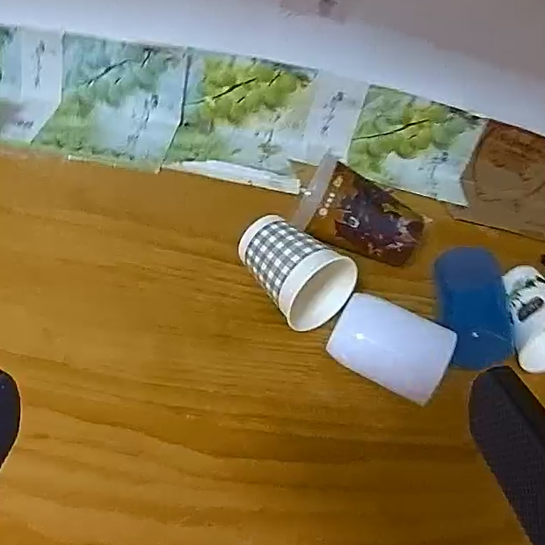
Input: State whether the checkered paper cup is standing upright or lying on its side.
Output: Lying on its side
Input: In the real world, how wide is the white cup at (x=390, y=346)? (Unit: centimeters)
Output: For the white cup at (x=390, y=346), the width is 5.9 centimetres.
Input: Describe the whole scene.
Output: Several cups, including a checkered one, a plain white one and a blue one, sit on a wooden surface beside a dark reddish-brown packet. Behind them is a row of printed sheets showing green leafy or fruit-like pictures, next to a brown piece at the right. Dark gripper fingers show at the left and right edges.
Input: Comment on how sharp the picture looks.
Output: The picture is somewhat soft, with fine details and small print hard to make out.
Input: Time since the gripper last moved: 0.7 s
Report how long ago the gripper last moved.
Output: The gripper last moved 0.7 s ago.
